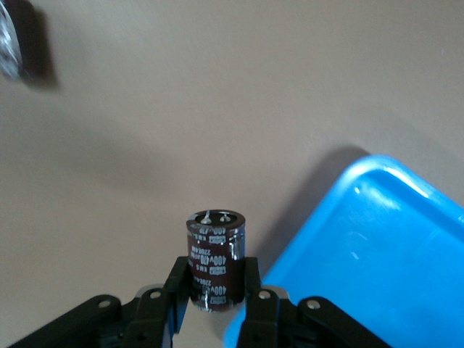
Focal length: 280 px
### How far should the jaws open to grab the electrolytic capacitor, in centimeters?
2.8 cm

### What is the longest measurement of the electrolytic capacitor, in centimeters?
5.1 cm

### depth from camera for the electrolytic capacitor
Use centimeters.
13.5 cm

